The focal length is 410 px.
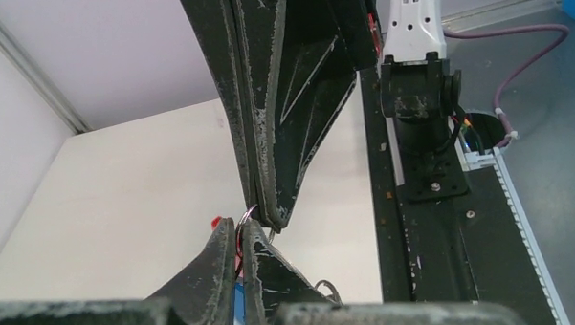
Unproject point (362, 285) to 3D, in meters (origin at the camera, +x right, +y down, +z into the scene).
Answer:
(0.086, 0.144, 0.485)

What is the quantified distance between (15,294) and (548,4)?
1011 millimetres

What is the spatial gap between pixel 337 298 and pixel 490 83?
399mm

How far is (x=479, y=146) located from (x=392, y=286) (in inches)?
8.91

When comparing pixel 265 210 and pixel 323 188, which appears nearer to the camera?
pixel 265 210

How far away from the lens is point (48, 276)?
65.0cm

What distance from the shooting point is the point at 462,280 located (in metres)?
0.450

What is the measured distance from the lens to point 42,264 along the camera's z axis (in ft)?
2.213

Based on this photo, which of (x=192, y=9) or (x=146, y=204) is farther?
(x=146, y=204)

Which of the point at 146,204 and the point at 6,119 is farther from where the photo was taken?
the point at 6,119

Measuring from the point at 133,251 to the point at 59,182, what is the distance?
0.335 meters

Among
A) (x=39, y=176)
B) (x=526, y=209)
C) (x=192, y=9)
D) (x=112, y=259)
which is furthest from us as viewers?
(x=39, y=176)

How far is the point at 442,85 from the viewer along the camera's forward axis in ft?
1.578

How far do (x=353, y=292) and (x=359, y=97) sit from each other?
0.355m

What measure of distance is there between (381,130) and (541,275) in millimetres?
292

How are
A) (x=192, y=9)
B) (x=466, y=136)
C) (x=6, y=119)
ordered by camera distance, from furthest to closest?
(x=6, y=119) > (x=466, y=136) > (x=192, y=9)

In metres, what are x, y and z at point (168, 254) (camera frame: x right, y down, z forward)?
(-0.181, 0.140, 0.604)

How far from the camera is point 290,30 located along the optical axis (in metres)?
0.166

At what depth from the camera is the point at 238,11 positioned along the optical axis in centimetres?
14.1

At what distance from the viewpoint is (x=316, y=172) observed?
629 millimetres

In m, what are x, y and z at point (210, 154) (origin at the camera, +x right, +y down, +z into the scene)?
(-0.140, -0.015, 0.739)

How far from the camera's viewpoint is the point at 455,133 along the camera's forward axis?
21.72 inches

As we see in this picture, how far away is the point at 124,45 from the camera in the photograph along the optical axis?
0.842m
